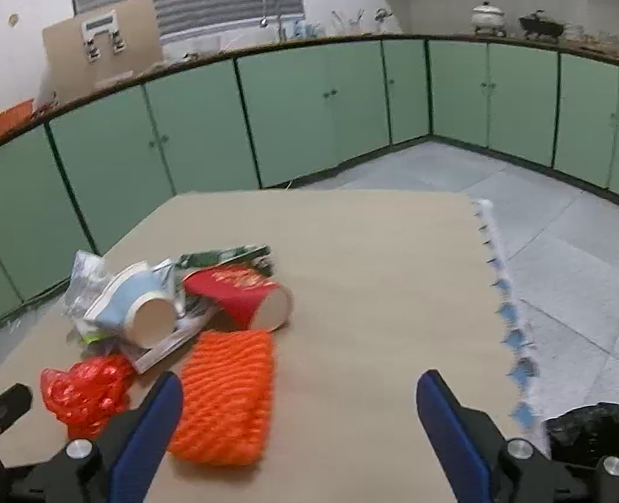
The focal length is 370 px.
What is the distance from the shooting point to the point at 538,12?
4.789 feet

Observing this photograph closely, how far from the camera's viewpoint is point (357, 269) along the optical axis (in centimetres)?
38.9

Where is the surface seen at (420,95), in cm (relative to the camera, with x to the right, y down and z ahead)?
(74.0, -105.4, 220.0)

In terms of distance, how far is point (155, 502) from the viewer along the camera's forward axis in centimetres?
18.8

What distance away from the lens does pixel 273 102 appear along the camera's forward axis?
5.461 ft

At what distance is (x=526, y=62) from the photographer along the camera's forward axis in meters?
1.54

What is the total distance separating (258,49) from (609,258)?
1.77 m

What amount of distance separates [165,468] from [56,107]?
5.014 ft

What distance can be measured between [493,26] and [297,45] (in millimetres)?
1290

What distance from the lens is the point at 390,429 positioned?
0.22 metres

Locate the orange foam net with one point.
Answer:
(228,400)

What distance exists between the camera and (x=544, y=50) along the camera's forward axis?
1.41 metres

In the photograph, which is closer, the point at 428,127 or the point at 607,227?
the point at 607,227

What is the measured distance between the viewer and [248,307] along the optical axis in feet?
0.98

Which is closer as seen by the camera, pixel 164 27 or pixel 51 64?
pixel 51 64

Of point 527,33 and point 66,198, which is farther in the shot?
point 527,33

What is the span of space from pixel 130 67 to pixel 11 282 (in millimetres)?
1113

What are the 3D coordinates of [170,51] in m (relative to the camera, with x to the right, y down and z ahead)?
(-0.764, -1.138, 1.712)
